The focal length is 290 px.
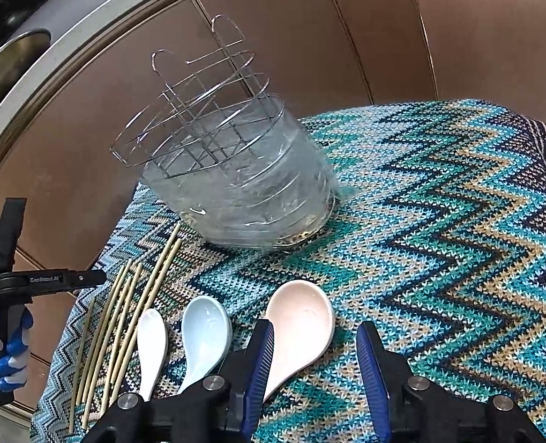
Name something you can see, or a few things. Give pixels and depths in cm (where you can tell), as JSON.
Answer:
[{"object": "pink spoon", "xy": [302, 315], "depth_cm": 16.3}, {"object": "cloth", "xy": [448, 240], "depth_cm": 16.0}, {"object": "wire utensil holder", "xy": [204, 123]}, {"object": "clear plastic tub", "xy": [260, 198]}]

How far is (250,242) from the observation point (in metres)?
0.228

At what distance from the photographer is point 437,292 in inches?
5.63

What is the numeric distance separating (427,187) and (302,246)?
10.7cm

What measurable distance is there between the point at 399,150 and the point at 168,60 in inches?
17.32

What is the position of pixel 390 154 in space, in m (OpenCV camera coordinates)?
(0.103, -0.063, 0.240)

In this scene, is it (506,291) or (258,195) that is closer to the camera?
(506,291)

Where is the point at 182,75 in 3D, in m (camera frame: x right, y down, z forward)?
(-0.176, -0.275, 0.474)

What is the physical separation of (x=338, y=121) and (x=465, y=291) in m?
0.237

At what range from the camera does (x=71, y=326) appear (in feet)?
1.130

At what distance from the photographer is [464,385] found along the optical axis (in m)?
0.102

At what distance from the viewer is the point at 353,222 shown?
0.210 metres

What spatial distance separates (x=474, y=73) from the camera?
0.618m

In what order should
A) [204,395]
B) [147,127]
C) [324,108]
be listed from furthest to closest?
[324,108]
[147,127]
[204,395]

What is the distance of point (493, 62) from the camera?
53.1 centimetres

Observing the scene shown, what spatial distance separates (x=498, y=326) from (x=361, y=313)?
8.2 centimetres

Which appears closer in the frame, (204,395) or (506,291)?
(204,395)

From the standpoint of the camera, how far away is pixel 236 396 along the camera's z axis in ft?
0.223
